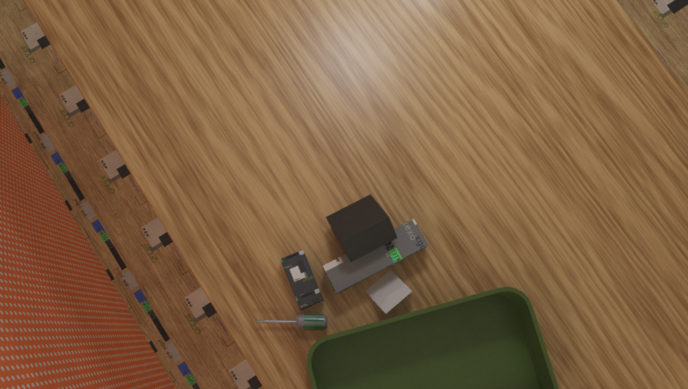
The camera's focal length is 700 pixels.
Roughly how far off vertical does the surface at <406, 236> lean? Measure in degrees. approx. 90 degrees
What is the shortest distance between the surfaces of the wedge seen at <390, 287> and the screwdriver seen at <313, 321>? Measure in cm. approx. 6.4 centimetres
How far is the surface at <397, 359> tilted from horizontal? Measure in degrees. approx. 0 degrees
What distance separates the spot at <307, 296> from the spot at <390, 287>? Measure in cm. approx. 11.4 centimetres
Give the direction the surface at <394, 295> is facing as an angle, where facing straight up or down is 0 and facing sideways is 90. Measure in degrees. approx. 35 degrees
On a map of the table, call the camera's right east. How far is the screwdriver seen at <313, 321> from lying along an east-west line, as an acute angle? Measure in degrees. approx. 1 degree
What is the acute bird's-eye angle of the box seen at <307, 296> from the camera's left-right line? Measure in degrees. approx. 67 degrees
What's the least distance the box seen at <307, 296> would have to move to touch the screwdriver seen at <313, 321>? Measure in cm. approx. 0.5 centimetres
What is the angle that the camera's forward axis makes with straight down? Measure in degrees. approx. 11 degrees
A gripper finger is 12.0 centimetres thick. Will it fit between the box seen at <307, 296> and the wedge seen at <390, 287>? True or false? false
